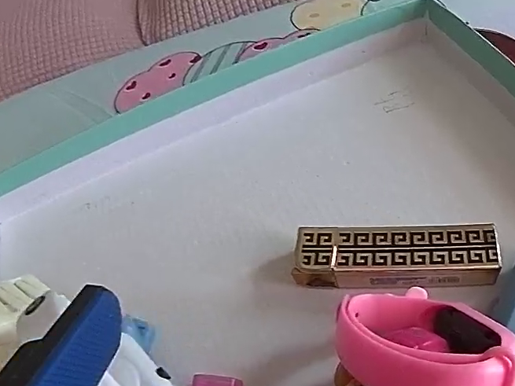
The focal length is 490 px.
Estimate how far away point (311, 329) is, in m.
0.180
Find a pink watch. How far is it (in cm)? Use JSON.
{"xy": [432, 354], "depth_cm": 12.3}
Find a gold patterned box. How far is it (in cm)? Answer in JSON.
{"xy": [388, 255], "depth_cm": 18.0}
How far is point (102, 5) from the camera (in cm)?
44.7
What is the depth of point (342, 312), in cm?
14.6
